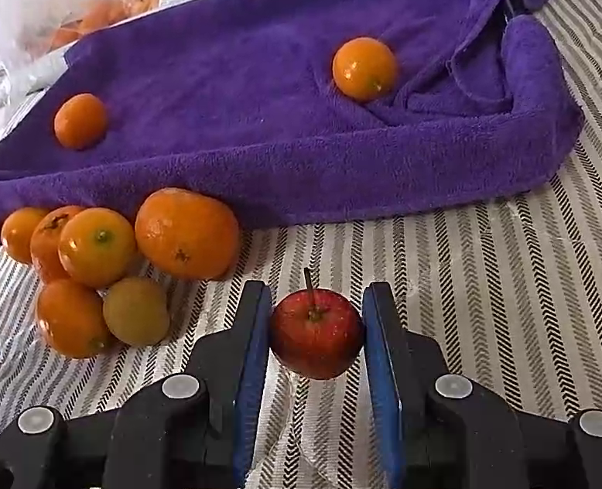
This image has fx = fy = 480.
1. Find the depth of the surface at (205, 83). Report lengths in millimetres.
About 307mm.
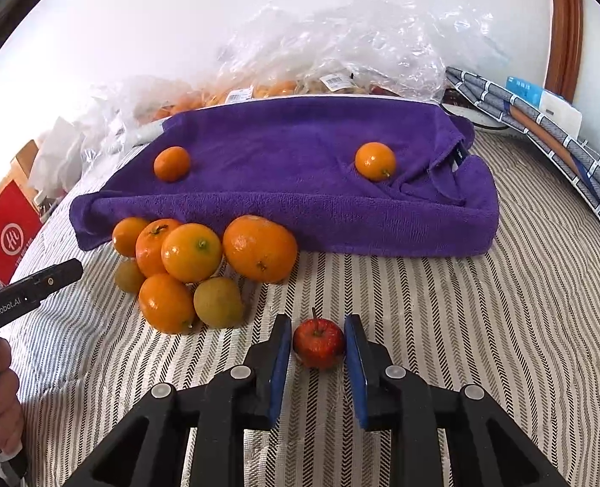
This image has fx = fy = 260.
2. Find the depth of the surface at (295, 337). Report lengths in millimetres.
About 112mm.
